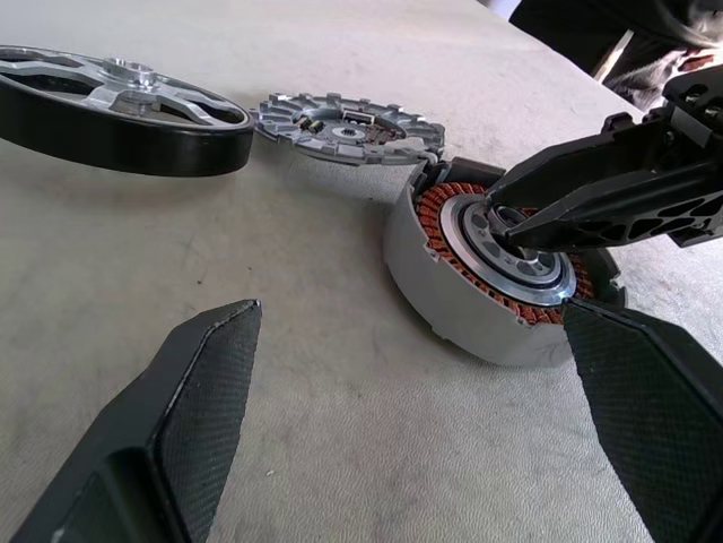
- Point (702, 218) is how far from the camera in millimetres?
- It's about 158 mm away.
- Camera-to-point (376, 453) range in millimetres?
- Point (376, 453) sits about 126 mm away.
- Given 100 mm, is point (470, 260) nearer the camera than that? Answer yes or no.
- No
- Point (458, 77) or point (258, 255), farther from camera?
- The more distant is point (458, 77).
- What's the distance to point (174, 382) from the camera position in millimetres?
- That's 63 mm.
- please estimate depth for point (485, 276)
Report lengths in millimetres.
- Close to 154 mm.
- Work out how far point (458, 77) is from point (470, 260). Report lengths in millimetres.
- Estimated: 265 mm.
